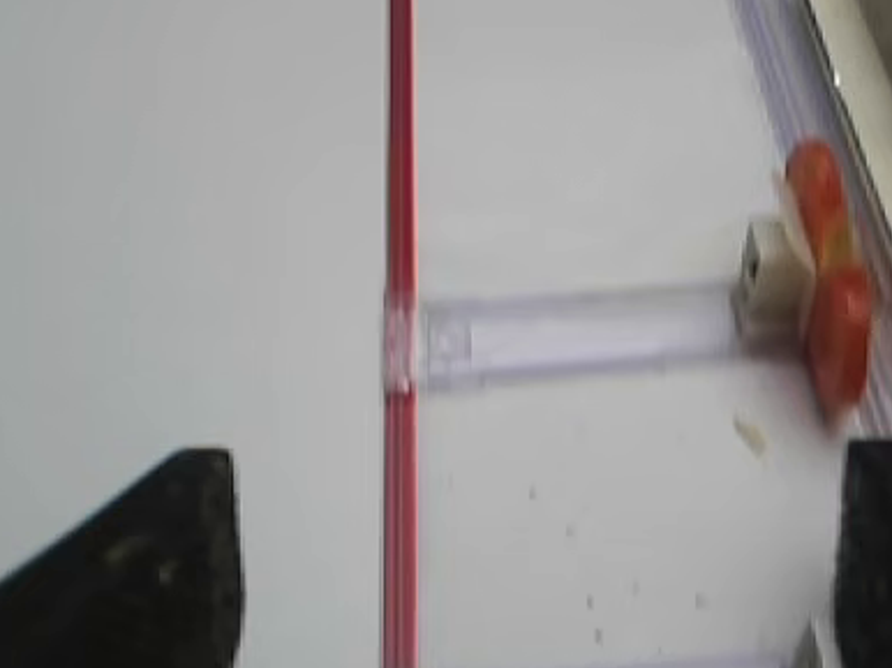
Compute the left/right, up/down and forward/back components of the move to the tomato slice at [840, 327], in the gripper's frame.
right by 0.099 m; down by 0.081 m; forward by 0.224 m
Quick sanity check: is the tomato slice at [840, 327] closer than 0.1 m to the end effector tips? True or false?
false
